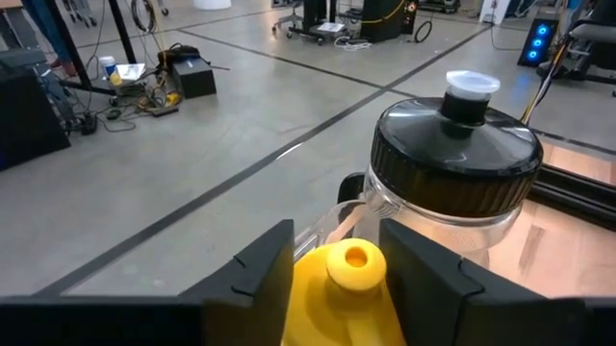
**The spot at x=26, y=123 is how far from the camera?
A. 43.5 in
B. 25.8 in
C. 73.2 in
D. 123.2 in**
C

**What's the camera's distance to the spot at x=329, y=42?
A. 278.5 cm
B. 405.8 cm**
B

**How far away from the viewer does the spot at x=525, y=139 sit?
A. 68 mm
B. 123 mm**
B

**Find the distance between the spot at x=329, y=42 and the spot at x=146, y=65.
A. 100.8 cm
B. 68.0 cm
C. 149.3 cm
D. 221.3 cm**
D

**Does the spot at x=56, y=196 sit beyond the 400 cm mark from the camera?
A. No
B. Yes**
A

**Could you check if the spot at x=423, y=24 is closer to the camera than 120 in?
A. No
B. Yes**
A

